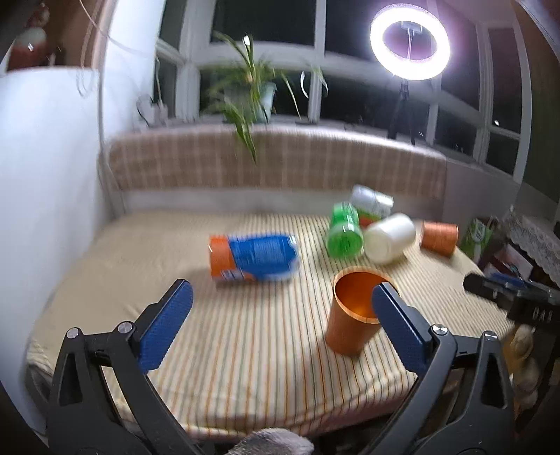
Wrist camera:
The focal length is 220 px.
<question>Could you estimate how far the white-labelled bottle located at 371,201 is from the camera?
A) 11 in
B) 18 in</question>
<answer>B</answer>
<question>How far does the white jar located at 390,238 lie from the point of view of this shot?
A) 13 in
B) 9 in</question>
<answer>A</answer>
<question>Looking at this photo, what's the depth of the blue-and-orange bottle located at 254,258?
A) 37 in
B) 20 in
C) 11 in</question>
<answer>C</answer>
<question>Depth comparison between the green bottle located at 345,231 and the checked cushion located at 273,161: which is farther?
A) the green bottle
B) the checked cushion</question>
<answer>B</answer>
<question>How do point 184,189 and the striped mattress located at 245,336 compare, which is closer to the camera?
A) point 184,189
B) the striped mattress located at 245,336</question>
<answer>B</answer>
